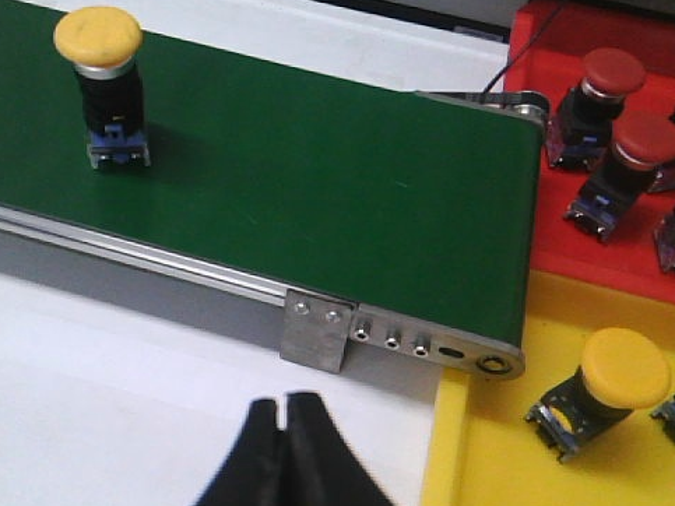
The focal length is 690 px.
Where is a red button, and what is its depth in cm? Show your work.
Position in the image: (614, 71)
Opposite edges: (584, 71), (644, 71)
Size in pixels = 644 − 584 = 60 px
Actual size ≈ 3.4 cm
Depth = focal length × actual size ÷ size in pixels = 690 × 3.4 ÷ 60 = 39.1 cm
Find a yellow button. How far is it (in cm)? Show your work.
Position in the image: (102, 37)
Opposite edges: (55, 37), (141, 37)
Size in pixels = 141 − 55 = 86 px
Actual size ≈ 3.7 cm
Depth = focal length × actual size ÷ size in pixels = 690 × 3.7 ÷ 86 = 29.7 cm
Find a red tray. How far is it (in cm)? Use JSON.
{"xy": [672, 51], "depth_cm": 51.0}
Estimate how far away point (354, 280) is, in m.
0.33
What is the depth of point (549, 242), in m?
0.43
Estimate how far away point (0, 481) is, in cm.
33.6
